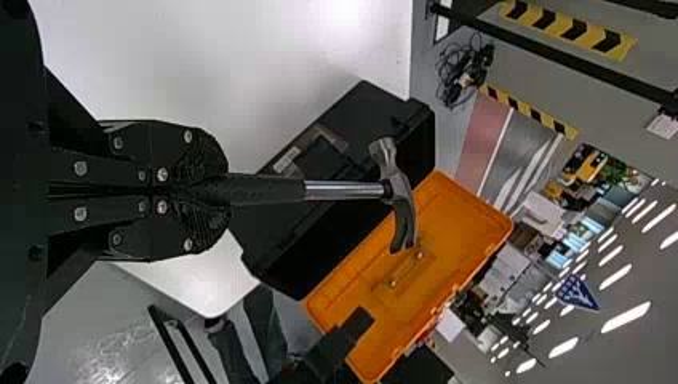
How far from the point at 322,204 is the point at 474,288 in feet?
35.23

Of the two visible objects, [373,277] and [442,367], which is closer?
[373,277]

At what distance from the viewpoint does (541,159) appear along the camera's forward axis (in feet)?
21.80

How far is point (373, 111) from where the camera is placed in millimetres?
546

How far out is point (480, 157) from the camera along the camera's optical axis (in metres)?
3.97

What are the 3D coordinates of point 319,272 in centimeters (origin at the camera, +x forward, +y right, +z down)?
(61.7, -3.6, 14.6)

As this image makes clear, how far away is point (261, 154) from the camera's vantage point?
21.40 inches

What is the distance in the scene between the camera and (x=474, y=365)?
318.44 inches

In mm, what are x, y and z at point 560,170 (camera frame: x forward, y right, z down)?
(9414, 6048, -550)

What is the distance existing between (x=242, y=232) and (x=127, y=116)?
0.21 m

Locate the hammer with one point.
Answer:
(344,189)

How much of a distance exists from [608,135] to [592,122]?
124 mm

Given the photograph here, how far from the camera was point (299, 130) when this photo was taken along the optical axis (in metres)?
0.57

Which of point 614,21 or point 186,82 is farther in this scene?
point 614,21

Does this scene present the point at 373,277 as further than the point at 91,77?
Yes

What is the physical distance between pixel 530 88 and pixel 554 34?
0.42 m

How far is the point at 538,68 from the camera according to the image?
2333mm

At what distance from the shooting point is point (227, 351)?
2087 mm

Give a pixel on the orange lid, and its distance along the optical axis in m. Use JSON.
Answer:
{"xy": [448, 232], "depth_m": 0.621}
